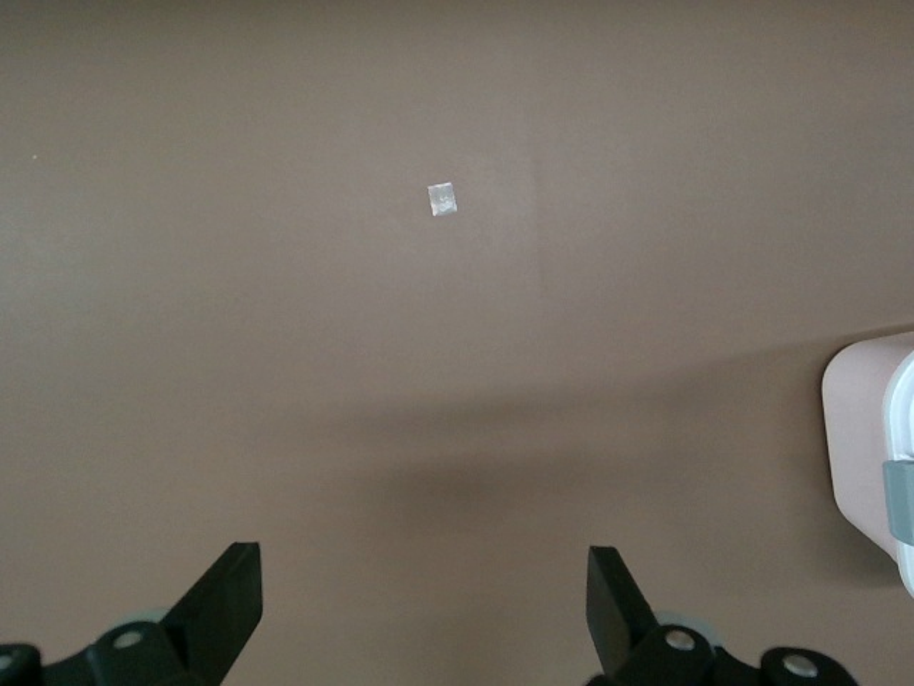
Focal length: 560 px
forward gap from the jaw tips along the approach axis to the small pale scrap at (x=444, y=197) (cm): 39.3
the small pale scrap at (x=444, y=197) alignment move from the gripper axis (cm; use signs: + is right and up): (-0.7, 17.6)
